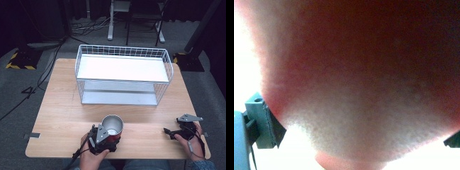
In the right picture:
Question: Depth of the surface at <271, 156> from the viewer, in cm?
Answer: Depth: 11.8 cm.

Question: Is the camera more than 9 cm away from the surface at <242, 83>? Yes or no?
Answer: Yes

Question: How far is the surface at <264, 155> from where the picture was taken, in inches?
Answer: Somewhere near 4.7 in.

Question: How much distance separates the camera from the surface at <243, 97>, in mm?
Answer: It's about 155 mm away.

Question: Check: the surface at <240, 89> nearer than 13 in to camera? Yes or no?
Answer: Yes

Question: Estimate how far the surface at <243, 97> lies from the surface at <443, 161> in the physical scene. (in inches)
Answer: I'd say 7.6 in.

